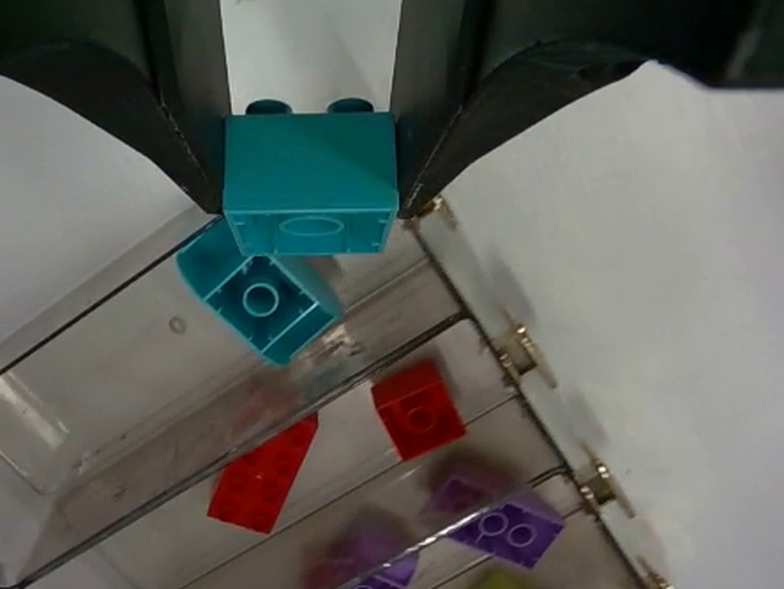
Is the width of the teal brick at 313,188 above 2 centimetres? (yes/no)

yes

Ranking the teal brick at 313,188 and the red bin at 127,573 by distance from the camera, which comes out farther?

I'd go with the red bin.

